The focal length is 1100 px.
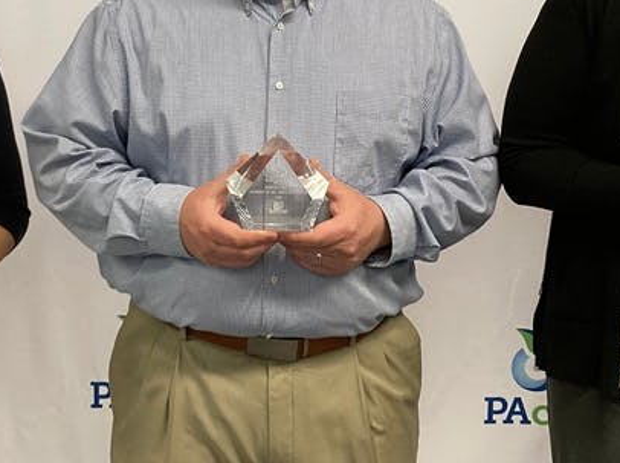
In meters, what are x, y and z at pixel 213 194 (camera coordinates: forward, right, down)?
(1.56, -0.14, -0.05)

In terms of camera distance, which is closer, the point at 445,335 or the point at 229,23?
the point at 229,23

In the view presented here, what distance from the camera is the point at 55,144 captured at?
5.58 ft

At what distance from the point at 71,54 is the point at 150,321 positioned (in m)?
0.45

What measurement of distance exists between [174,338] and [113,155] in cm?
30

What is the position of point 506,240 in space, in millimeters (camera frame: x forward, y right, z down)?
(2369, 417, 18)

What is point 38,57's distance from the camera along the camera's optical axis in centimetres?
234

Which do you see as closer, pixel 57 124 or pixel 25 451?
pixel 57 124

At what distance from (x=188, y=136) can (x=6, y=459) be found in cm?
118

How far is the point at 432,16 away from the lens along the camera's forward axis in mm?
1782

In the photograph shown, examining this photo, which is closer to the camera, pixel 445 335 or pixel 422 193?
pixel 422 193

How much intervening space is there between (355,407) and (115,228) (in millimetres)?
463

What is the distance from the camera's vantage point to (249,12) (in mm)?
1707

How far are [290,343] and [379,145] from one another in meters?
0.33

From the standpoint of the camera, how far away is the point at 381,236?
1633 millimetres

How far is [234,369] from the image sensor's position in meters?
1.69

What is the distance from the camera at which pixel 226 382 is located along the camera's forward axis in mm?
1681

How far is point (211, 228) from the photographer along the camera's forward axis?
154 centimetres

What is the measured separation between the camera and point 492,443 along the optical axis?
2460 mm

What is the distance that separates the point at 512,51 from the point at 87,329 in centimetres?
110

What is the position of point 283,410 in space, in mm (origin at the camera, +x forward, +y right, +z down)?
(1686, -42, 270)
